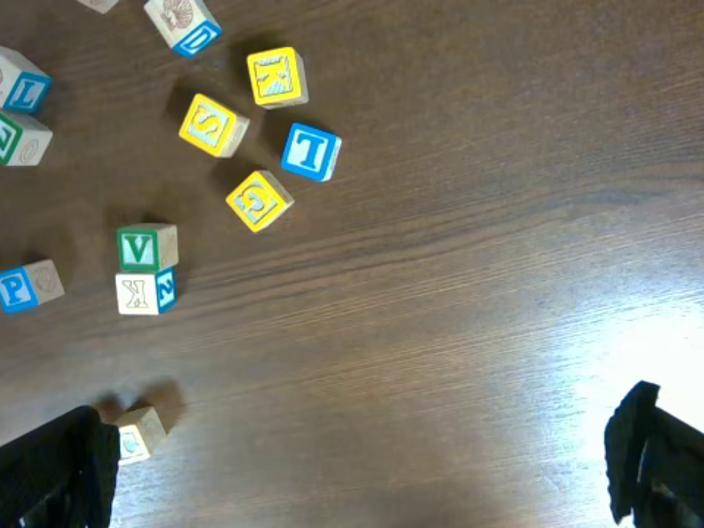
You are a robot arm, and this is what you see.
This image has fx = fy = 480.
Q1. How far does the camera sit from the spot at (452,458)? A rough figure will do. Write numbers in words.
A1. Three hundred seventy-five millimetres

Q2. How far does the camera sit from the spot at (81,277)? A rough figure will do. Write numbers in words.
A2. Three hundred sixty-eight millimetres

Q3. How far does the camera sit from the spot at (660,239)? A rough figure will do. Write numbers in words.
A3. Three hundred twenty-eight millimetres

